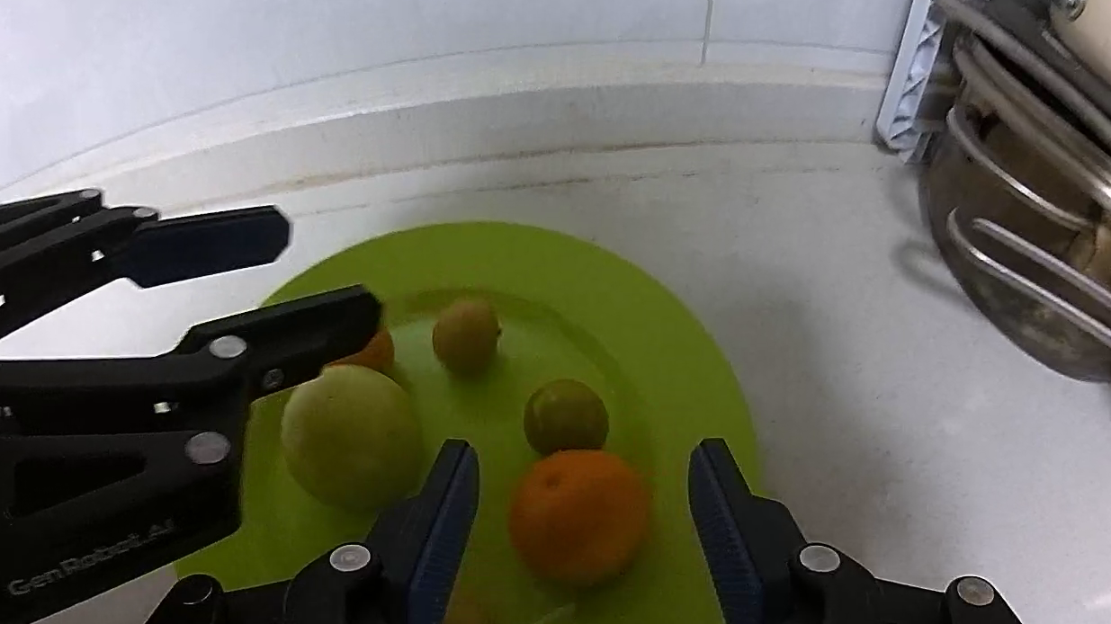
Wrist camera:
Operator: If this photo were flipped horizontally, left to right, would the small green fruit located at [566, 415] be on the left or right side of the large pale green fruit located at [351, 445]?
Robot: left
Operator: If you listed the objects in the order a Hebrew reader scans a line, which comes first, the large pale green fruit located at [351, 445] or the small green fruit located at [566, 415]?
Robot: the small green fruit
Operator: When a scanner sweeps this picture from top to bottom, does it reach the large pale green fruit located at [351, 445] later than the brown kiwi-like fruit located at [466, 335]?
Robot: yes
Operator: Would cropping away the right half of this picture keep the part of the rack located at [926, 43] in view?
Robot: no
